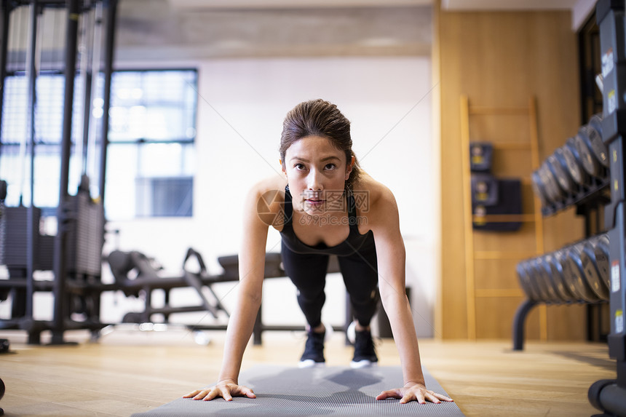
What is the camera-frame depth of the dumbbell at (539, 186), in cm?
339.6
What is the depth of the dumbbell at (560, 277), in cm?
275.8
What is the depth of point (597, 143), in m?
2.436
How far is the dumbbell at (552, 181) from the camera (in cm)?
318.2
